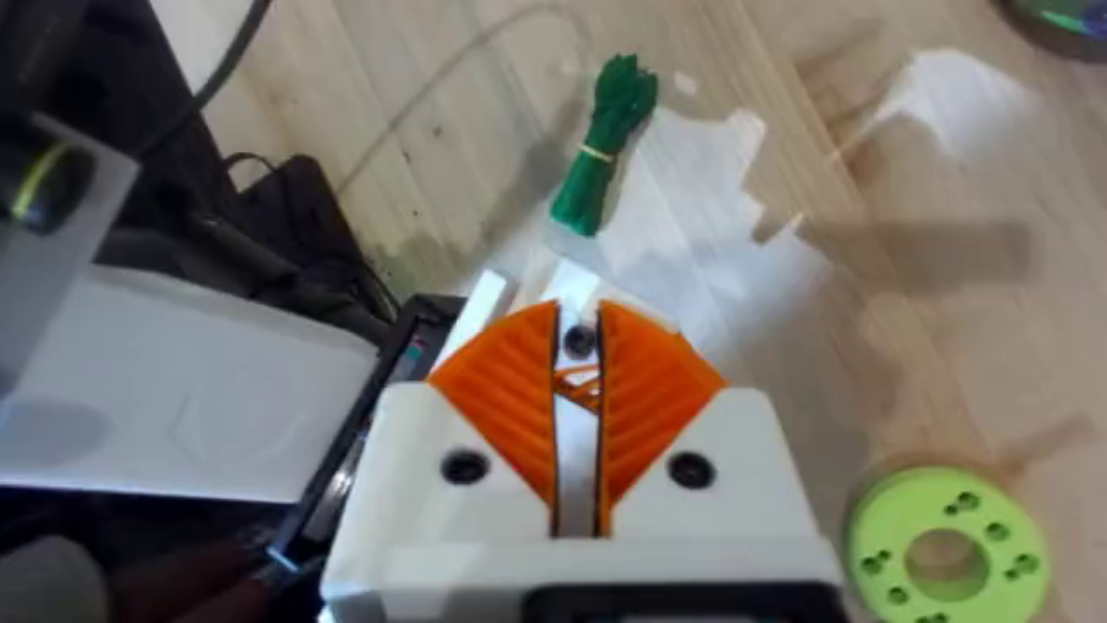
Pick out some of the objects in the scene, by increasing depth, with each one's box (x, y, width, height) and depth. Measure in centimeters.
- dark round object: [668, 452, 48, 38]; 9.2 cm
- dark round object: [441, 450, 49, 36]; 9.3 cm
- dark round object: [0, 112, 95, 122]; 13.4 cm
- lime green round disc: [848, 467, 204, 156]; 31.3 cm
- green zip tie bundle: [550, 55, 109, 182]; 35.5 cm

